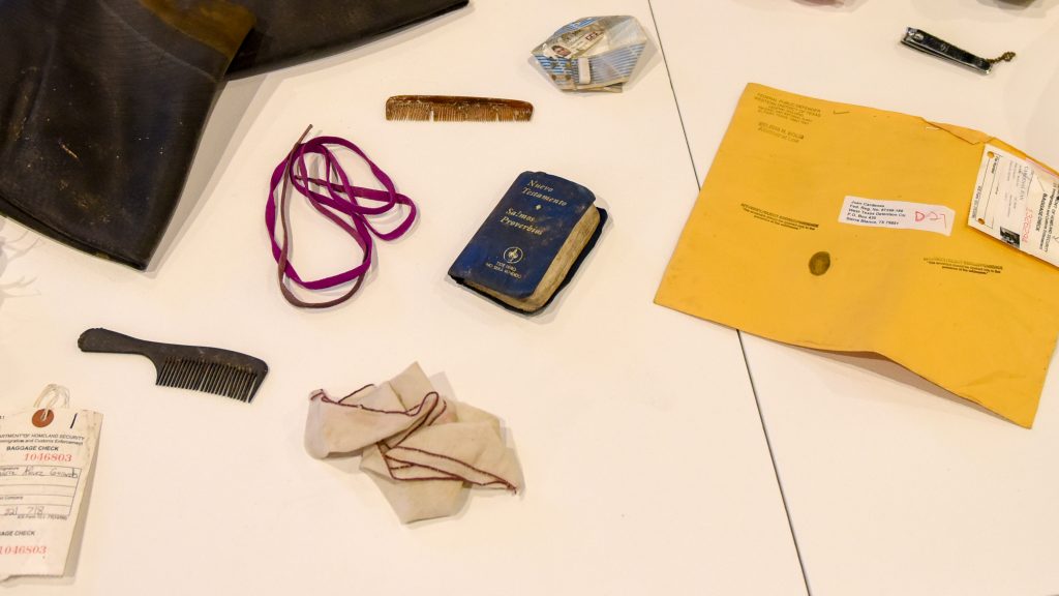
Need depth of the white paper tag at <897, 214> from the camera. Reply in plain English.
It's 84.6 centimetres away.
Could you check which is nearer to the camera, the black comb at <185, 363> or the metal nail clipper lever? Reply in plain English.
That would be the black comb.
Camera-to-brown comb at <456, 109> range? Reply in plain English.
Estimated at 92.5 centimetres.
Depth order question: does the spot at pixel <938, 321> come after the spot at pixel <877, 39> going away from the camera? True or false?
false
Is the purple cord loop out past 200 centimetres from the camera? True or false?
false
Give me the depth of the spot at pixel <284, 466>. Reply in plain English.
That's 75.5 centimetres.
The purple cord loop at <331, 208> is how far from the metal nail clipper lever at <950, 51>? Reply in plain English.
They're about 58.0 centimetres apart.
